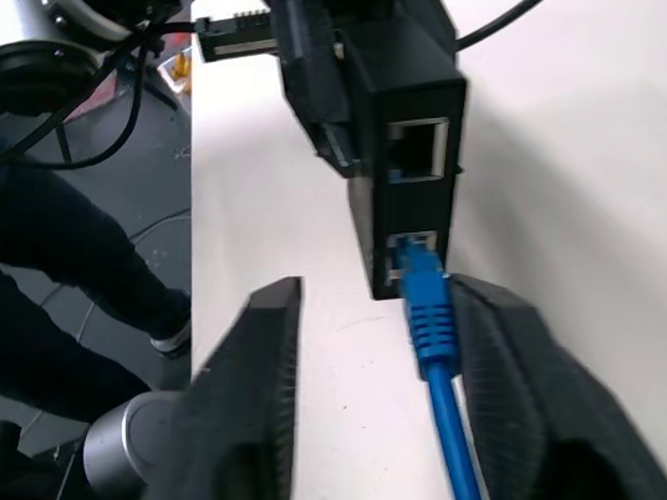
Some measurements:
how far apart the box near (411, 161) and point (74, 60)
I need it in cm. Roughly is fine.
Roughly 21 cm.

farther from camera: the box near (411, 161) or point (242, 139)?
Point (242, 139).

Please give distance of point (376, 108) from point (247, 149). I need it in cm. Roughly is fine.
Roughly 27 cm.

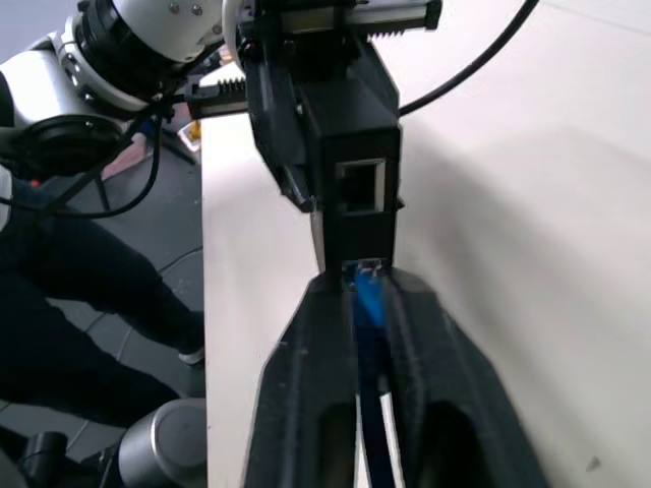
how far apart point (218, 444) and point (301, 160)
I need it in cm. Roughly is fine.
Roughly 19 cm.

farther from camera: point (301, 160) or point (157, 76)?
Point (157, 76).

Please give distance of point (194, 47) from point (157, 76). I need it in cm. Roughly is fine.
Roughly 3 cm.

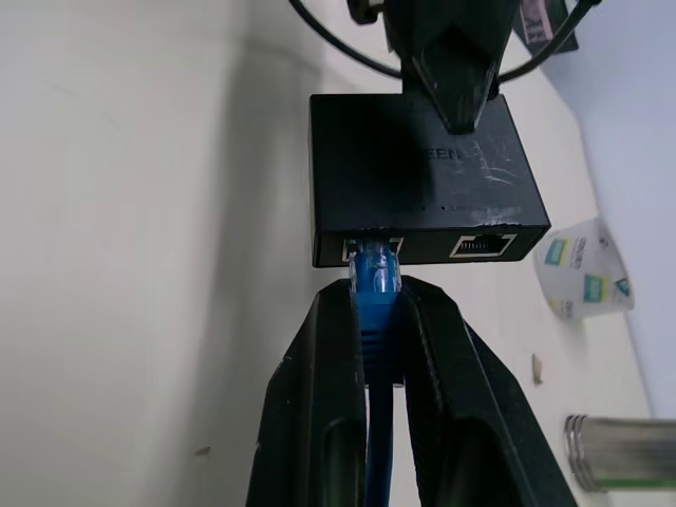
how far apart point (146, 314) and the small black box near (421, 175)
I need it in cm. Roughly is fine.
Roughly 10 cm.

farther from camera: the small black box near (421, 175) or point (114, 295)?
Point (114, 295).

Please give distance of point (114, 295) from point (74, 290). I need it in cm. Roughly is fine.
Roughly 1 cm.

